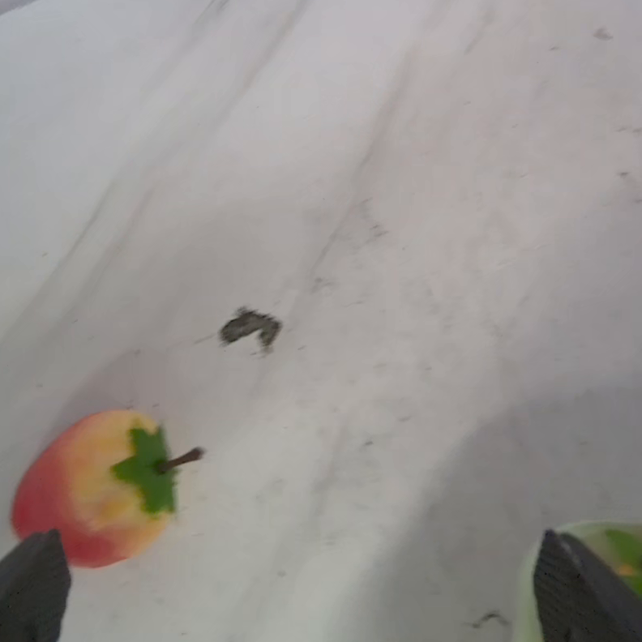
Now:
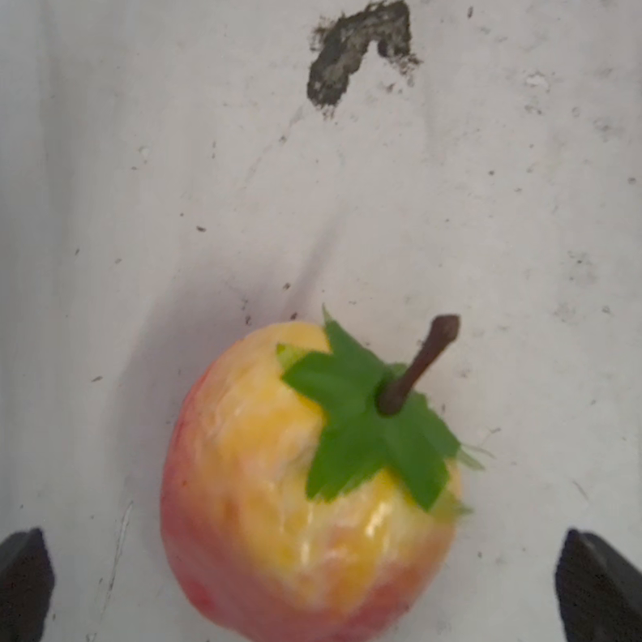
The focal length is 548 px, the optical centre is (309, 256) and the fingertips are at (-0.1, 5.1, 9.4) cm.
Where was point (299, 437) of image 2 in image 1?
[120, 455]
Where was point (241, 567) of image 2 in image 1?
[64, 488]
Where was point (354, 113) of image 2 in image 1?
[232, 353]
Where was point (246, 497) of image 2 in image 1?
[86, 462]
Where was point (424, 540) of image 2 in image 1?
[137, 524]
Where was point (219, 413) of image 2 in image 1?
[96, 426]
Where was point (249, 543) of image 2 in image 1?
[75, 479]
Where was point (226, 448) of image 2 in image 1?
[91, 441]
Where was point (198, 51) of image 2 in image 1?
[189, 279]
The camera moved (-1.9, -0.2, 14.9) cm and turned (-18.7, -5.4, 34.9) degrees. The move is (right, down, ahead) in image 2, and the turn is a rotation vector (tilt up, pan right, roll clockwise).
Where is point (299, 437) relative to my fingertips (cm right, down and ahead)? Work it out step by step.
In image 1: (120, 455)
Lens distortion: small, but non-square pixels can throw off triangulation
Depth ≈ 9.0 cm
Right of the camera ≈ -0.2 cm
Down from the camera ≈ 2.8 cm
Offset = (right, down, depth) − fingertips = (-0.2, 2.8, 9.0) − (-0.1, 5.1, 9.4) = (-0.1, -2.3, -0.4) cm
Between the fingers? no
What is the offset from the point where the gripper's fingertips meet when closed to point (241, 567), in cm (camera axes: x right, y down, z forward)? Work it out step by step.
In image 1: (64, 488)
Lens distortion: small
With the camera's turn undone = (64, 488) rotated by (18.7, 5.4, -34.9) degrees = (246, 372)
Disparity in y = 372 − 567 = -195 px
Pixels from centre = 372 − 256 = 116 px
Depth = (focal length × move down − pixels from centre × move ahead) ÷ disparity = (548 × (-0.2) − 116 × 14.9) ÷ (-195) = (-109.6 − 1728.4) ÷ (-195) = -1838 ÷ (-195) = 9.4 cm
Right of the camera ≈ -1.2 cm
Down from the camera ≈ 5.0 cm
Offset = (right, down, depth) − fingertips = (-1.2, 5.0, 9.4) − (-0.1, 5.1, 9.4) = (-1.1, -0.1, 0.0) cm
Between the fingers? yes
